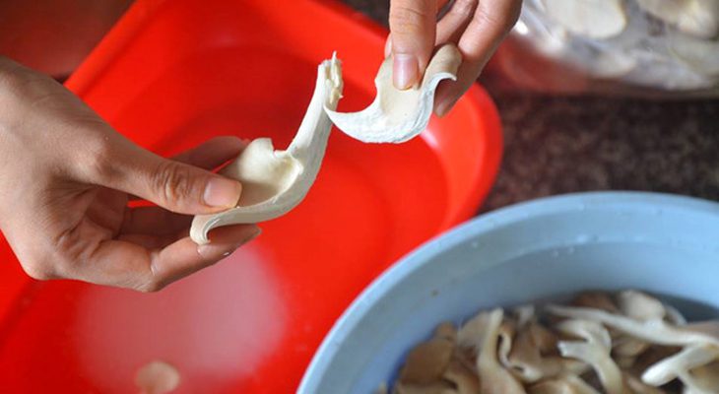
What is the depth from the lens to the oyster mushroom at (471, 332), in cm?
68.0
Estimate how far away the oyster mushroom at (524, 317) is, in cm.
69.0
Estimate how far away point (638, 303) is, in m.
0.679
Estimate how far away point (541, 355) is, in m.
0.658
